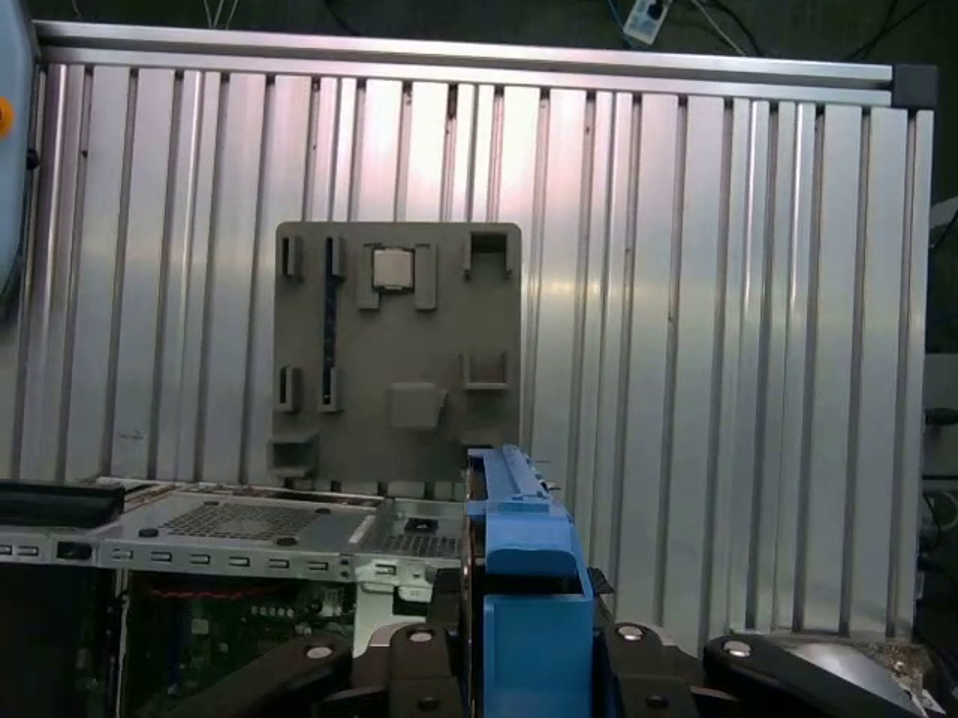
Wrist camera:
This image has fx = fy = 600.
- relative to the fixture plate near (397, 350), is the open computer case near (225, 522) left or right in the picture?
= left
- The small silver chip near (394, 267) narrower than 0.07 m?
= Yes
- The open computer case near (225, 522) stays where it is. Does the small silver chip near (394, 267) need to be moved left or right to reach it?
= left
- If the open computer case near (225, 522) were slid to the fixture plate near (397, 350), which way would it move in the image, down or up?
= up
